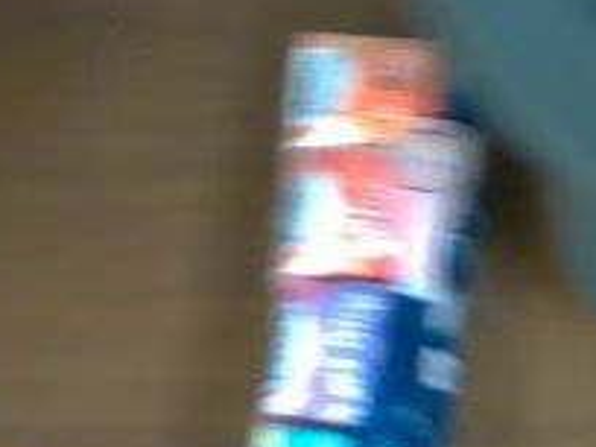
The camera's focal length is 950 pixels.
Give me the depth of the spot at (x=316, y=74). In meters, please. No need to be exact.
about 0.39 meters
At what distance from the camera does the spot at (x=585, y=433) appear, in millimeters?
about 373 millimeters
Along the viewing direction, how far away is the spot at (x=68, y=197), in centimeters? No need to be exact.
about 46 centimeters
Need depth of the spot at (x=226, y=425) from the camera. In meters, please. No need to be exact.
about 0.41 meters
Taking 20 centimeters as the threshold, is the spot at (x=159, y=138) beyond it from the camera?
yes
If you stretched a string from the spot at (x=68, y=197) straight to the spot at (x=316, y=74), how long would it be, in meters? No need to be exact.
about 0.14 meters
